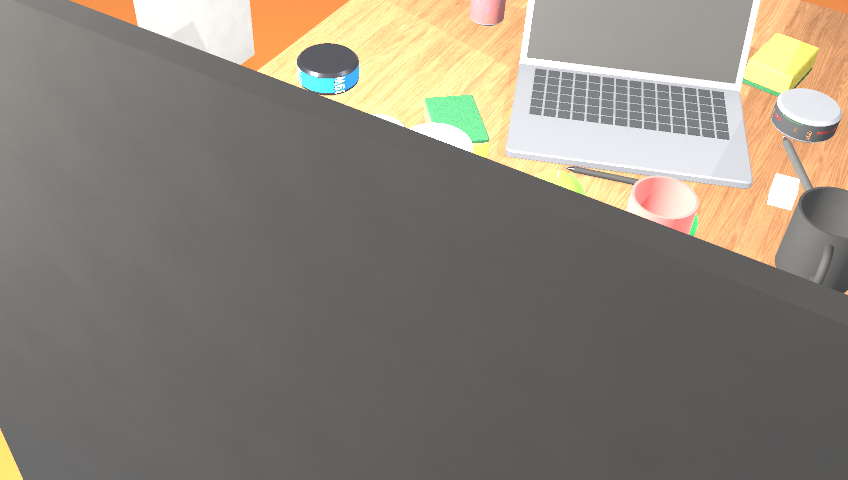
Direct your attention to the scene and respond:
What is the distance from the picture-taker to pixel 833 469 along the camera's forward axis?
487 mm

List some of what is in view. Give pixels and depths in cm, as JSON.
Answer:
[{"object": "can", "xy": [328, 69], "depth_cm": 126.5}, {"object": "mug", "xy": [815, 244], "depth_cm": 100.4}]

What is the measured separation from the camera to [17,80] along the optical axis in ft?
2.161

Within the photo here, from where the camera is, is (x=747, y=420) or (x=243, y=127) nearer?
(x=747, y=420)

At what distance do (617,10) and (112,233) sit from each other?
32.69 inches

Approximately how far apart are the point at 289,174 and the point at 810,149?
899 millimetres

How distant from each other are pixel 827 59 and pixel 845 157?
0.245 m

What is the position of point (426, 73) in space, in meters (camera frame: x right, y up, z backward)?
(0.004, 0.236, -1.332)

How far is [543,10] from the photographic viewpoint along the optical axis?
131.1 cm

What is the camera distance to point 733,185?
1.171 metres

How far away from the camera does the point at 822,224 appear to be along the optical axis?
3.542 feet

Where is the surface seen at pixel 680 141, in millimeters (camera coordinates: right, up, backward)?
(333, 128, -1220)

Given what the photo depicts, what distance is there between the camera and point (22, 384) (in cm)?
101.0

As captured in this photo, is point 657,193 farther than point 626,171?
No

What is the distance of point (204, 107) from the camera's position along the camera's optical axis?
0.571 m

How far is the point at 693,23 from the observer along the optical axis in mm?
1291

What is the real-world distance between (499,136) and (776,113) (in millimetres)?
377

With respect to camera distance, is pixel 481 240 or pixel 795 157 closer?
pixel 481 240
